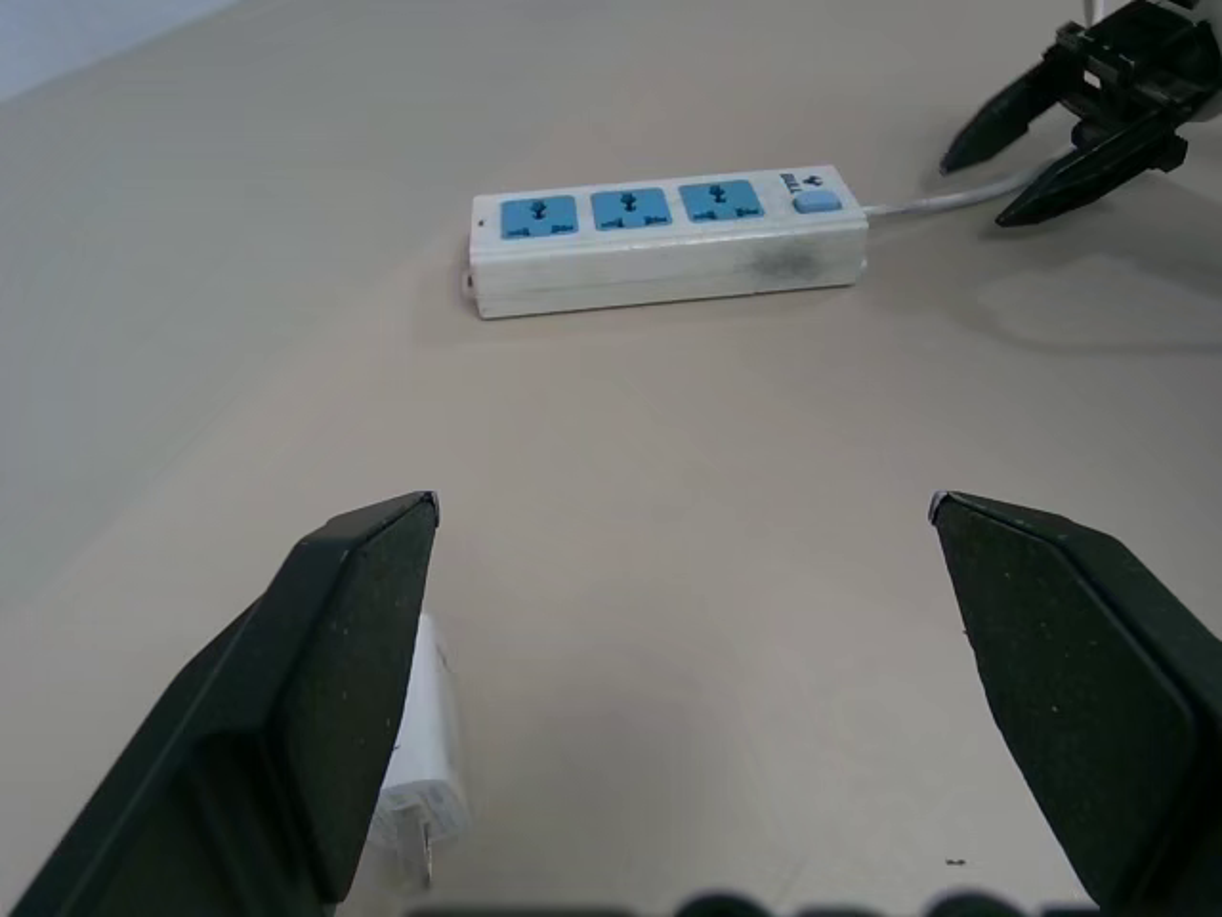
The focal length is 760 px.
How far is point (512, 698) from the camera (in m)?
0.217
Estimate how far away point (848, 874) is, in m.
0.185
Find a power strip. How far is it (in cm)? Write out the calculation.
Pixel: (596, 247)
Edge pixels: (470, 258), (865, 222)
Apparent span = √((865 − 470)² + (258 − 222)²) = 397 px
True span ≈ 17.3 cm
Depth = focal length × true span ÷ apparent span = 760 × 17.3 ÷ 397 = 33.1 cm
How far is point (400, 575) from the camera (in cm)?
8.8
